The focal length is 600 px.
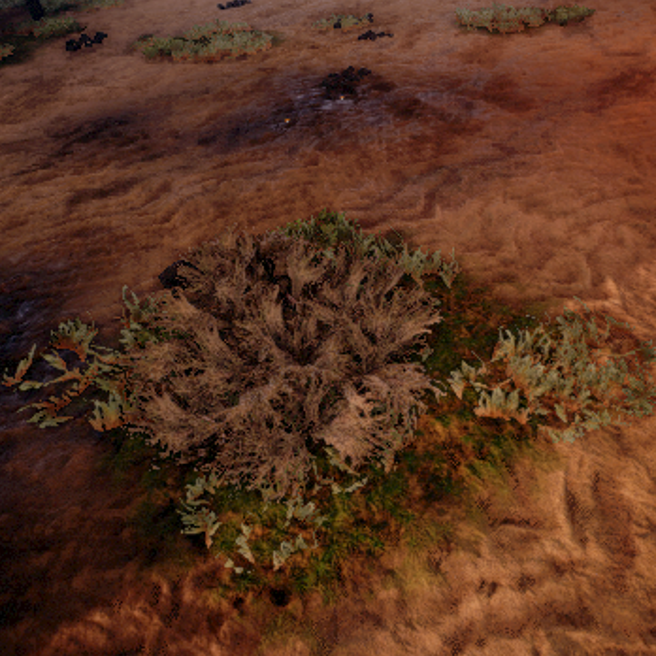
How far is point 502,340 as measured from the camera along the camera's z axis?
9.66ft

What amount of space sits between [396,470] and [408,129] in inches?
153

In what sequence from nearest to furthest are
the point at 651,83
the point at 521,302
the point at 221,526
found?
the point at 221,526
the point at 521,302
the point at 651,83

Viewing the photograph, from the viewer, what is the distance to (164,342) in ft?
10.1

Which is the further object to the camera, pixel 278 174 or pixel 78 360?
pixel 278 174

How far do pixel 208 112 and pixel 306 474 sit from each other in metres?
5.18

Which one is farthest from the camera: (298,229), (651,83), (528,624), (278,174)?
(651,83)

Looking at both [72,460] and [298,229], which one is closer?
[72,460]

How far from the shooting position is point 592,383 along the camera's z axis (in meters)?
2.75

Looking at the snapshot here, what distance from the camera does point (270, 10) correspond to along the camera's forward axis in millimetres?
10549

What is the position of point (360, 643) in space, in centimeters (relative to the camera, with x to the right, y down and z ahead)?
(12, 105, 206)

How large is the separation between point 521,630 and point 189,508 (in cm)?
134

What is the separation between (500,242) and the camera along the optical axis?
388cm

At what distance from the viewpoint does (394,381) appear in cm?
257

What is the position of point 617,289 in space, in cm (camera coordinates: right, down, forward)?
(164, -22, 330)

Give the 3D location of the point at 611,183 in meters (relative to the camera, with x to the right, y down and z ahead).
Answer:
(2.08, -1.06, 4.24)

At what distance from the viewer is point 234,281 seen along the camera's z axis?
3243 millimetres

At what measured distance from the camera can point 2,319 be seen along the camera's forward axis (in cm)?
390

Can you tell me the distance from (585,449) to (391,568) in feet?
3.22

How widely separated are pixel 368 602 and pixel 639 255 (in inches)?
105

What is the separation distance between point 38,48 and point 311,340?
31.4 feet

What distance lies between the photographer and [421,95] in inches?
245

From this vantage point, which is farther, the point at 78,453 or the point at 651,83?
the point at 651,83
